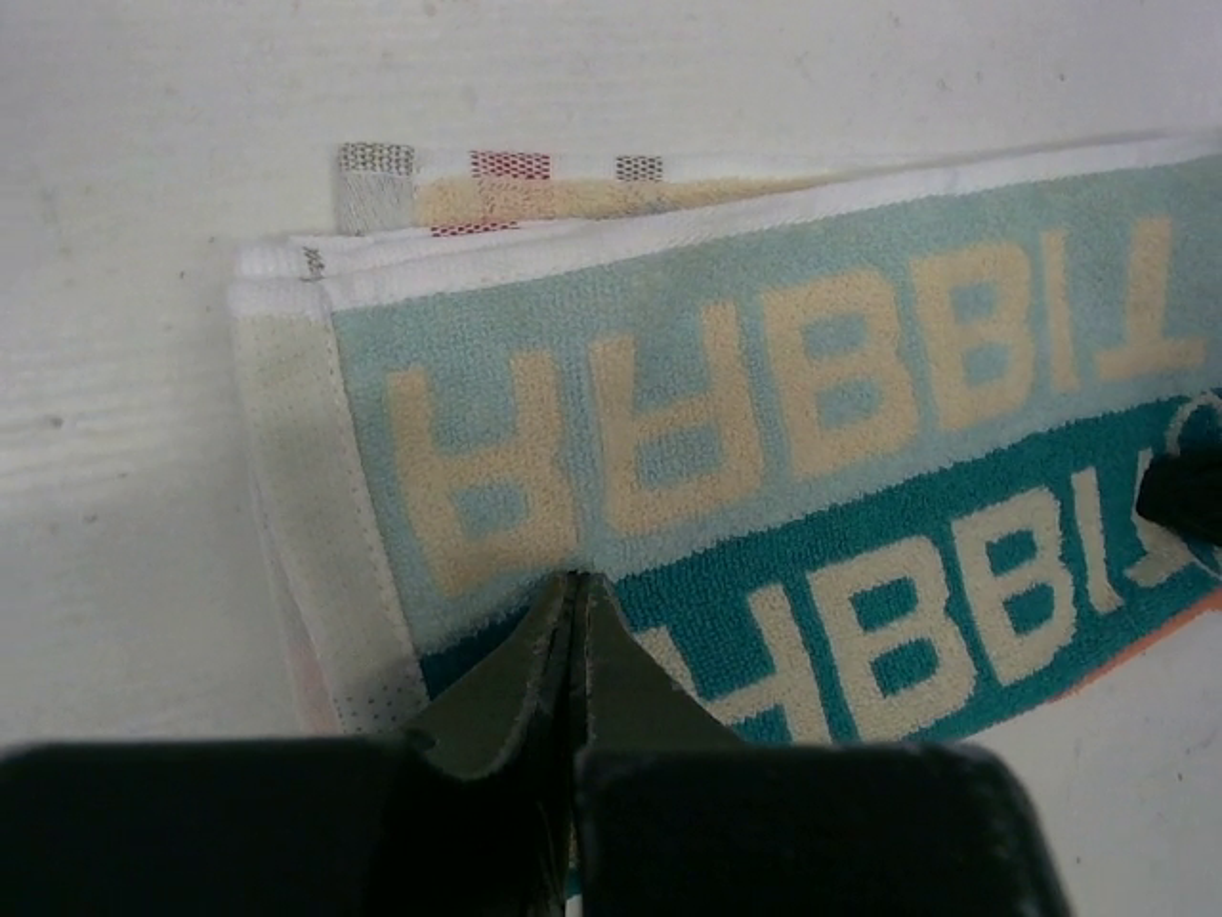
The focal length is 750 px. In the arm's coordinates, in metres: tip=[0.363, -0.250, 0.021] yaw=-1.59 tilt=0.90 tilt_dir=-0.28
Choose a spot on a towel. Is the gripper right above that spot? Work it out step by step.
Towel: at (846, 425)
Where the gripper would land: (567, 580)
Gap right in the picture ≈ 0.060 m
Gap up in the picture ≈ 0.034 m
Picture right, in the arm's axes = (cos(yaw), sin(yaw)) = (cos(-1.59), sin(-1.59)) = (-0.019, -1.000)
Picture up, in the arm's axes = (-sin(yaw), cos(yaw)) = (1.000, -0.019)
Move = gap right · picture right + gap up · picture up = 0.060 · (-0.019, -1.000) + 0.034 · (1.000, -0.019) = (0.033, -0.061) m
Goal = tip + move = (0.363, -0.250) + (0.033, -0.061) = (0.396, -0.311) m
Distance to move = √(0.033² + (-0.061)²) = 0.069 m
Lined up (within 0.02 m)? 0.069 ≥ 0.02, so no
